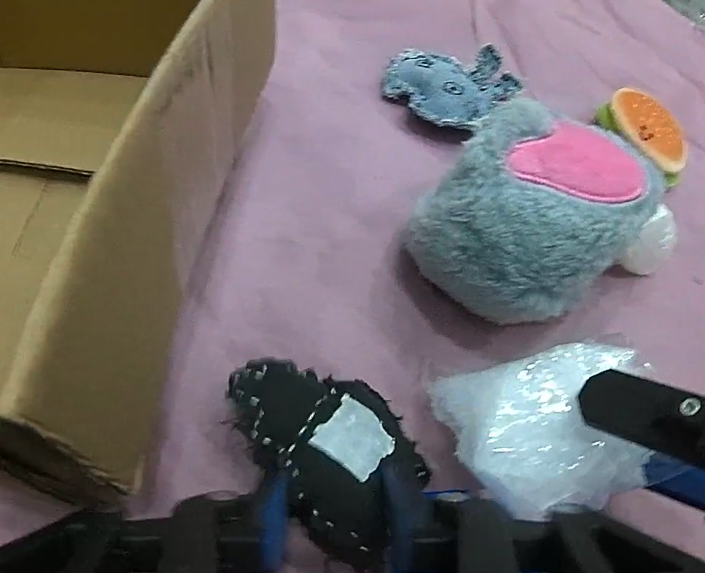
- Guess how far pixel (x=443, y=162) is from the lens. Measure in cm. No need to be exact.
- About 25 centimeters.
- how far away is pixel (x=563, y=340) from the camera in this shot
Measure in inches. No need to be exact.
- About 8 inches.
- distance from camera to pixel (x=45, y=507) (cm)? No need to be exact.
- About 14 centimeters.
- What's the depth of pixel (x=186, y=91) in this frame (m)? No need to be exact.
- About 0.13 meters.
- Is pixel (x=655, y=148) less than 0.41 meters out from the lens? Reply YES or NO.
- YES.
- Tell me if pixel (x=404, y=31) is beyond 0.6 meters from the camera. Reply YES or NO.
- NO.
